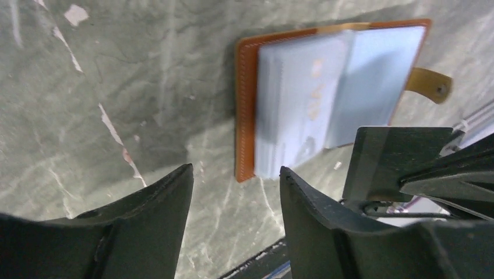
Along the direction of approach, how far does the card holder at [434, 89] lie ahead of the tips? [centimeters] Leave out the unit. -> 7.9
Where is the card holder at [434, 89] left-right relative to the gripper fingers, and how far? [centimeters] Leave out the unit. Positive means left. -> -15.7
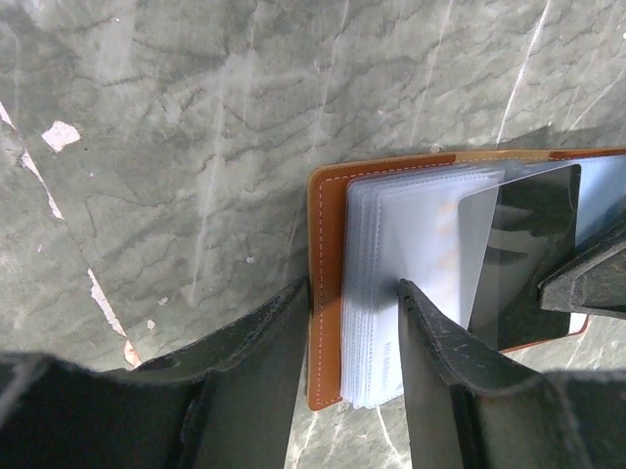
Along the direction of approach, how far does the card holder at [331, 178] lie ahead of the tips? [centimeters] Leave out the unit. -> 1.9
Where is the card holder at [331, 178] left-right relative to the gripper fingers, and how far? [centimeters] Leave out the unit. Positive means left. -> 0.6
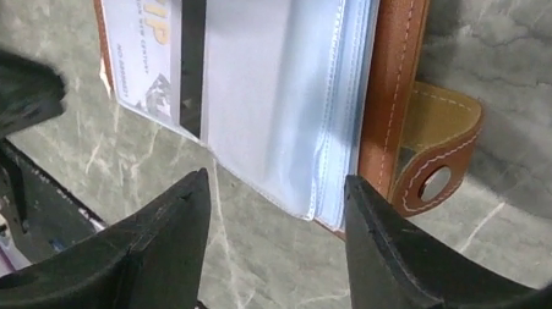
Along the direction of approach, how far does the card holder at [409, 120] lie ahead of the tips? [centimeters] Leave out the unit. -> 1.4
Where is the card holder at [409, 120] left-right relative to the gripper fingers, and how far? [centimeters] Leave out the unit. Count left as positive. -> -3.8
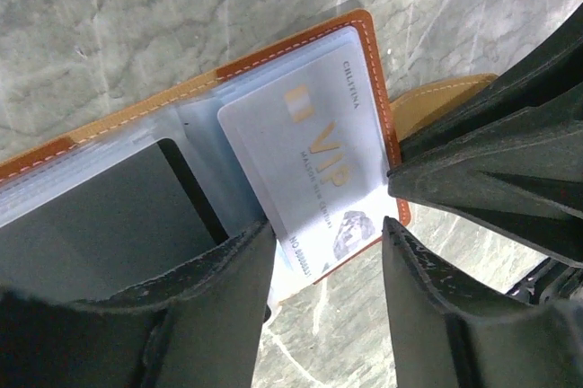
Where is the grey credit card at [131, 224] left-right relative to the gripper fingers, and how far? [centimeters] Leave out the unit. Positive means left. -> 5.1
